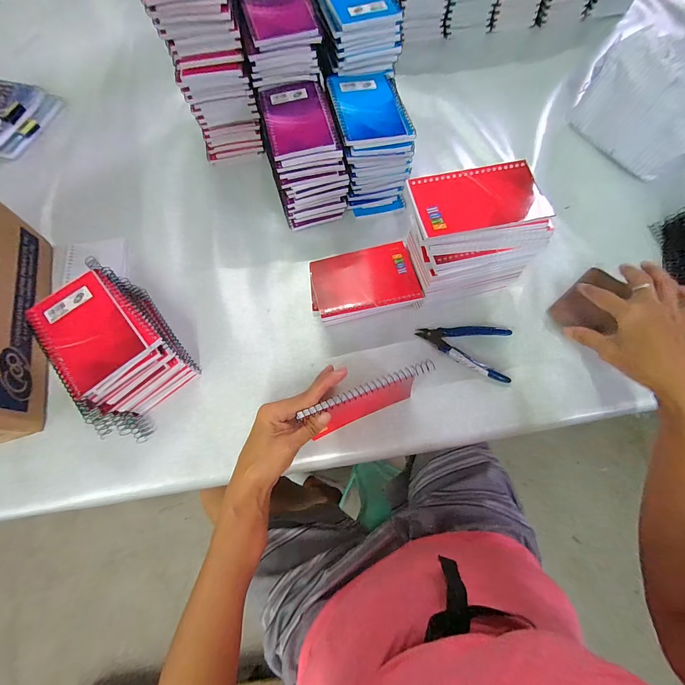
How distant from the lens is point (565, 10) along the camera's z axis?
2.146 ft

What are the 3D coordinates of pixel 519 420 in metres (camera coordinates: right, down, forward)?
(0.213, 0.094, 0.385)

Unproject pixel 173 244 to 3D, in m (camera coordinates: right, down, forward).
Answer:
(-0.265, -0.154, 0.503)

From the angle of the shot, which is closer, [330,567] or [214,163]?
[330,567]

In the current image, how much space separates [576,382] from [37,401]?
67.1cm

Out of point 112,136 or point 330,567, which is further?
point 112,136

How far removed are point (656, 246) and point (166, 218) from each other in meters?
0.749

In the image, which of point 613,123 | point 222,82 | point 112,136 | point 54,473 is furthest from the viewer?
point 112,136

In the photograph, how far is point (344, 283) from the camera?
1.325ft

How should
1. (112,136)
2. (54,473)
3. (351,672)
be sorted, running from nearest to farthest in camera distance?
1. (351,672)
2. (54,473)
3. (112,136)

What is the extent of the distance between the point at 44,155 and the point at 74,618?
138.9cm

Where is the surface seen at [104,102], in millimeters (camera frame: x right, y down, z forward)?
(-490, -494, 661)

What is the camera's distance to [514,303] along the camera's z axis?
44.5cm

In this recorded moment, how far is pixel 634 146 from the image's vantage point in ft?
1.614

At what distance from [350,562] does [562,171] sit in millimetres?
699

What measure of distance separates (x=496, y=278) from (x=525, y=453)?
3.355 feet

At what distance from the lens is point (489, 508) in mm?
477

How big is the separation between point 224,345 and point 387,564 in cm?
36.5

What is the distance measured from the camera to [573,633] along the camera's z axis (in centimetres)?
35.2

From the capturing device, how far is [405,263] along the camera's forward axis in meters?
0.423

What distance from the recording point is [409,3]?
614 mm

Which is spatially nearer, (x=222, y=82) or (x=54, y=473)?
(x=54, y=473)

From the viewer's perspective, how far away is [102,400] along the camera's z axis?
0.339 metres
